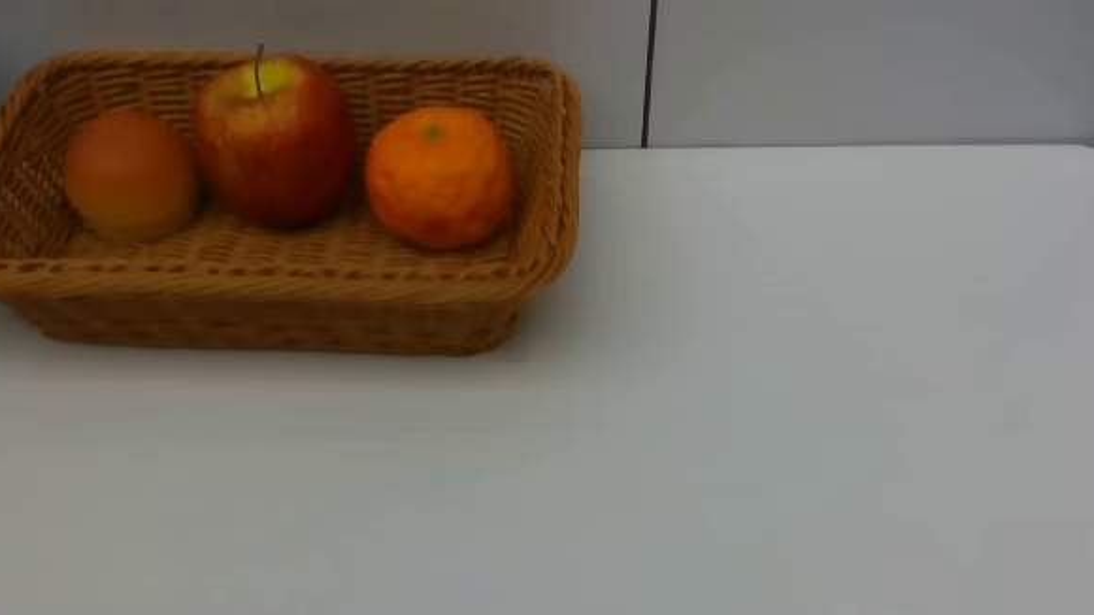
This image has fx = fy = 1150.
Prompt: Check whether the tangerine at 440,176 measures more than 10 cm from side to side. True or false?
Response: False

Prompt: Can I get the width of the red apple at 272,142 (centimetres)? Just the number.
Response: 7.9

Prompt: how far is it the light tan basket at 257,304 to the tangerine at 440,176
I need it in centimetres. Just the number.
Response: 11.4

